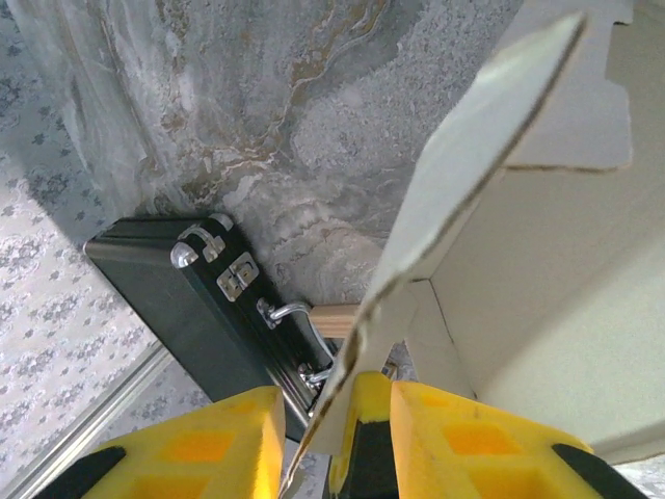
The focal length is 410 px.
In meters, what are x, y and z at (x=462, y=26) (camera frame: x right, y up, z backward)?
(0.055, 0.095, -0.172)

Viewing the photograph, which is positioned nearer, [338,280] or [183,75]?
[183,75]

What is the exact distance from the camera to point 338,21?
7.83 inches

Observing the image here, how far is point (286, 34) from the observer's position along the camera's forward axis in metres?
0.22

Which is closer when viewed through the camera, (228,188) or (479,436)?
(479,436)

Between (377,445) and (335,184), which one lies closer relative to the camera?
(377,445)

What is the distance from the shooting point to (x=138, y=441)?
0.07m

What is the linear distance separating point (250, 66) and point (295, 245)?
146mm

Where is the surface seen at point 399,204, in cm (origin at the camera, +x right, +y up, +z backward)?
(4.1, 2.9, -25.4)

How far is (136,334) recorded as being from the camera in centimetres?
74.3

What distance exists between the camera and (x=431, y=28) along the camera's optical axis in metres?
0.18

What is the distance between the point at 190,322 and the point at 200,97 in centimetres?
21.7

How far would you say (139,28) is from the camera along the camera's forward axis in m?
0.27

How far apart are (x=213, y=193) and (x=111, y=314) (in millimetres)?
429

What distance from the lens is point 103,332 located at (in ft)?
2.17

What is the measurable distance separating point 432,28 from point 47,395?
72.8 centimetres

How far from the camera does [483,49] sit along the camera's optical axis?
6.82 inches

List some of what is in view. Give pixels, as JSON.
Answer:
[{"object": "box", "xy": [540, 239]}]
